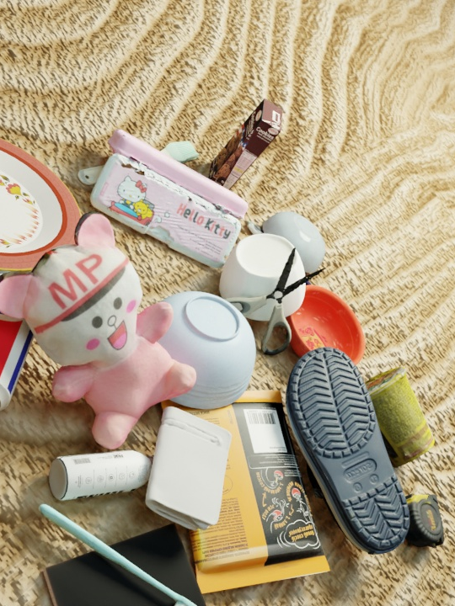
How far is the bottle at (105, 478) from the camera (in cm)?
76.4
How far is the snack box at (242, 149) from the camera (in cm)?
110.2
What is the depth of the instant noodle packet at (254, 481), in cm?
85.6
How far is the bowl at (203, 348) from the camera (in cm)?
88.5
